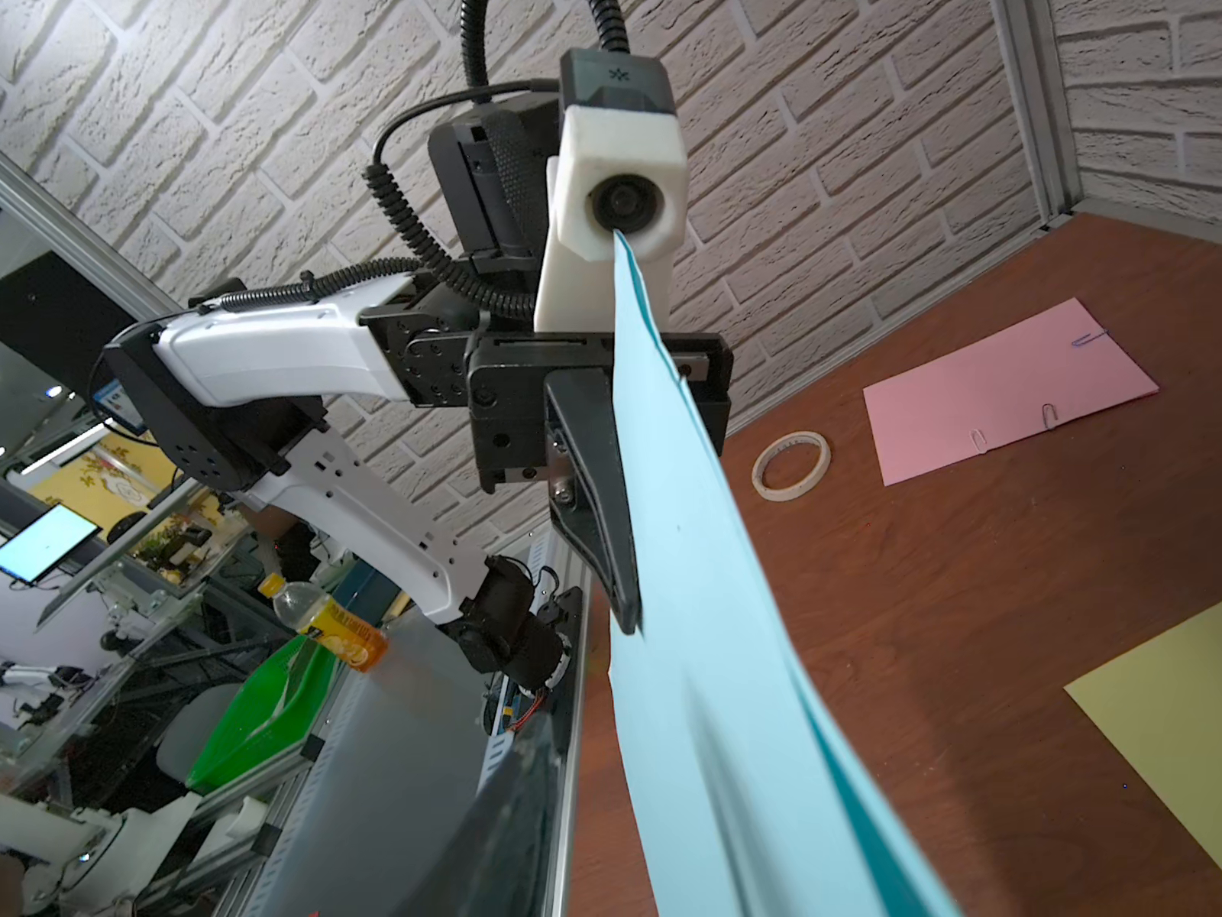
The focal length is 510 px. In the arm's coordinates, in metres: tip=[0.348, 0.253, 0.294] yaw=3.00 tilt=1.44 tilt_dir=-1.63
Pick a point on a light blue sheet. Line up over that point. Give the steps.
Light blue sheet: pixel (778, 854)
Spot straight below the gripper: below the picture
Gap right in the picture ≈ 0.019 m
Gap up in the picture ≈ -0.021 m (as if seen from straight overhead; perspective puts the point's pixel above the landing spot)
Picture right, in the arm's axes = (cos(yaw), sin(yaw)) = (cos(3.00), sin(3.00)) = (-0.990, 0.141)
Picture up, in the arm's axes = (-sin(yaw), cos(yaw)) = (-0.141, -0.990)
Move = gap right × picture right + gap up × picture up = 0.019 × (-0.990, 0.141) + (-0.021) × (-0.141, -0.990) = (-0.016, 0.023) m
Target = tip + move = (0.348, 0.253) + (-0.016, 0.023) = (0.332, 0.276) m
Length of the move = √((-0.016)² + 0.023²) = 0.028 m
Lined up before moving (within 0.02 m)? 0.028 ≥ 0.02, so no
